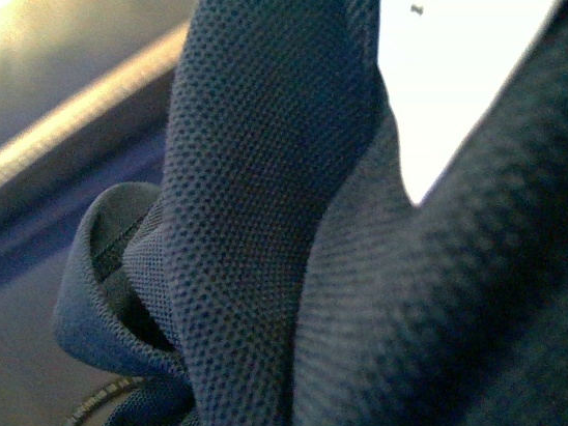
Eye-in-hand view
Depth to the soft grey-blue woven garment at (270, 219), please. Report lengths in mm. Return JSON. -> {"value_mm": 63}
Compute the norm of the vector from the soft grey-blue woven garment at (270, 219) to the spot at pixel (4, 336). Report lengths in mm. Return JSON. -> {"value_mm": 308}
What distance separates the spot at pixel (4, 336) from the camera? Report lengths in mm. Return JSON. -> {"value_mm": 288}
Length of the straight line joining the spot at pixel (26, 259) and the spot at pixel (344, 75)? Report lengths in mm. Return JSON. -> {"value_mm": 267}
